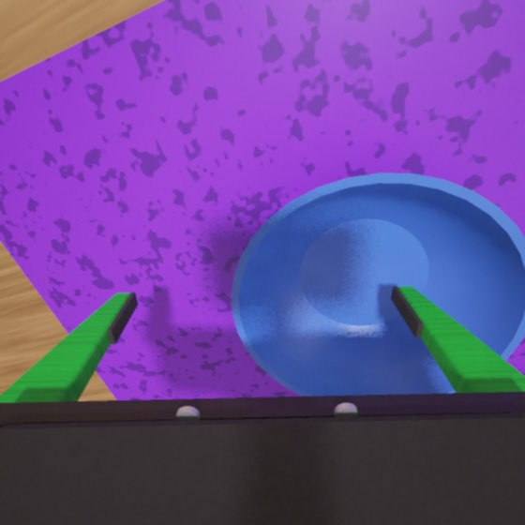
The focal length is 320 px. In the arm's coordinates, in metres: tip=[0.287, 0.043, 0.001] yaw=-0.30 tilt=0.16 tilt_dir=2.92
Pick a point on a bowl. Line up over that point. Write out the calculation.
Bowl: pixel (349, 274)
Where the gripper would land: (269, 275)
Error right in the image ≈ 0.034 m
Error up in the image ≈ -0.003 m
Image right, in the arm's axes = (cos(yaw), sin(yaw)) = (cos(-0.30), sin(-0.30)) = (0.955, -0.296)
Image up, in the arm's axes = (-sin(yaw), cos(yaw)) = (0.296, 0.955)
Move = error right × image right + error up × image up = 0.034 × (0.955, -0.296) + (-0.003) × (0.296, 0.955) = (0.032, -0.013) m
Goal = tip + move = (0.287, 0.043) + (0.032, -0.013) = (0.319, 0.030) m
Distance to move = √(0.032² + (-0.013)²) = 0.035 m
Lined up already (within 0.02 m)? 0.035 ≥ 0.02, so no
